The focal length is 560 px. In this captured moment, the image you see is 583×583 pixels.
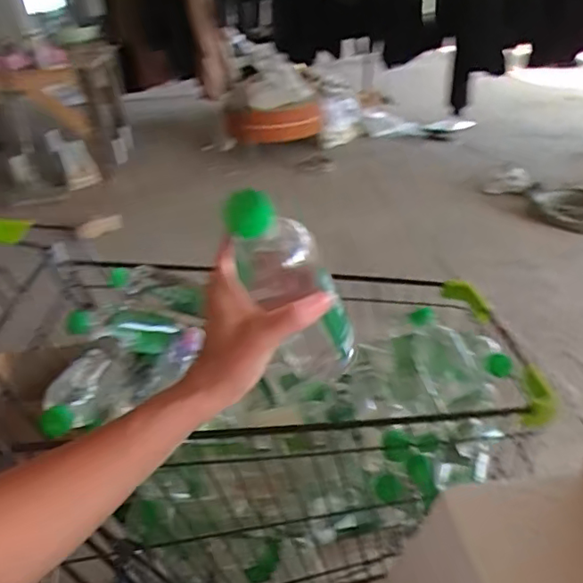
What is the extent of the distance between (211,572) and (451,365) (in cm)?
41.6

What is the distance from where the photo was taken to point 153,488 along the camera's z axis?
57.2cm

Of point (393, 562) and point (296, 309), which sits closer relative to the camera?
point (296, 309)

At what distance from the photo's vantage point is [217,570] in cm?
70.7

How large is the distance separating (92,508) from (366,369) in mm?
483

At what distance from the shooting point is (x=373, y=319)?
926 millimetres

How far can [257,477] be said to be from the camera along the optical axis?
0.639m

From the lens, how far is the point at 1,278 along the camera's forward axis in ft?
2.301

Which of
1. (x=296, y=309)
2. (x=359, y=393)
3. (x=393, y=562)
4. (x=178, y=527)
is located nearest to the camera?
(x=296, y=309)

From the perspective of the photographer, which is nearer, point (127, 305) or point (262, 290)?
point (262, 290)

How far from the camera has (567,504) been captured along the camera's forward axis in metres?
0.558

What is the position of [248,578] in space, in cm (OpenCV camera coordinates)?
(-5.5, 36.9, 71.4)

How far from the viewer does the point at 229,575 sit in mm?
710

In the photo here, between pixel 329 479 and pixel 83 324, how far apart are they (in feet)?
1.334

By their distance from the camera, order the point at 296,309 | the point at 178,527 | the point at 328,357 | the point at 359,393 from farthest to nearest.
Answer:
1. the point at 359,393
2. the point at 178,527
3. the point at 328,357
4. the point at 296,309

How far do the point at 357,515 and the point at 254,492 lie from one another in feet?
0.477

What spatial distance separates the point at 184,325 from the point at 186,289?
0.061 meters

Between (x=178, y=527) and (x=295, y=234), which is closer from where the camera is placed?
(x=295, y=234)

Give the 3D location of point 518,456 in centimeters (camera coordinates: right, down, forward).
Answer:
(30.1, 21.9, 73.7)

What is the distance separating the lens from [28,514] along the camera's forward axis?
39.8 centimetres

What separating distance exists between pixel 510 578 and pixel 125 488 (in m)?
0.409

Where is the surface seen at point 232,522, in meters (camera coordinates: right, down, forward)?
(-0.069, 0.268, 0.646)

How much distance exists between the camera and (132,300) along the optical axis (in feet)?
2.784
